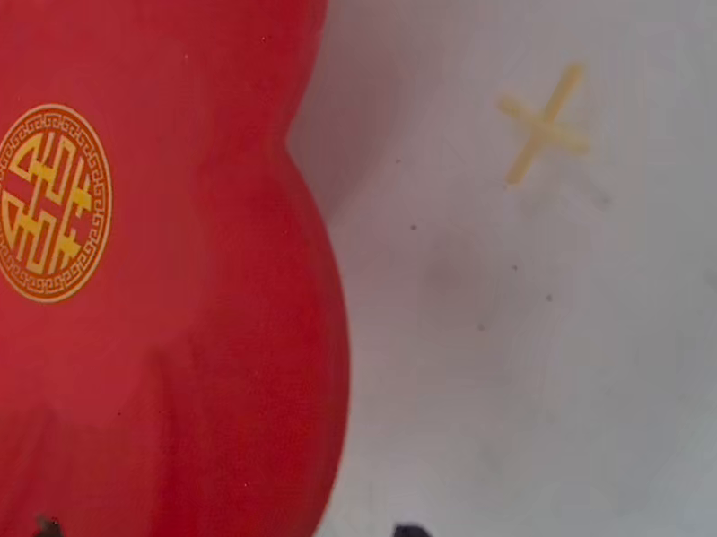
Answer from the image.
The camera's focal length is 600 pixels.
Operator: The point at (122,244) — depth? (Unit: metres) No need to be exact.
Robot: About 0.17 metres
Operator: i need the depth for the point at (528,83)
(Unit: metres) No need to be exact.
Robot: About 0.13 metres
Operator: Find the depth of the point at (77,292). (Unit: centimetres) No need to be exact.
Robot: About 17 centimetres
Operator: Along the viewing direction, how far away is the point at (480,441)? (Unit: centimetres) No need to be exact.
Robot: About 14 centimetres
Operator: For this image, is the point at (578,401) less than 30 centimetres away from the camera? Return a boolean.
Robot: True
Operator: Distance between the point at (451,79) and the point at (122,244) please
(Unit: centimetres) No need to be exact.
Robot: About 10 centimetres
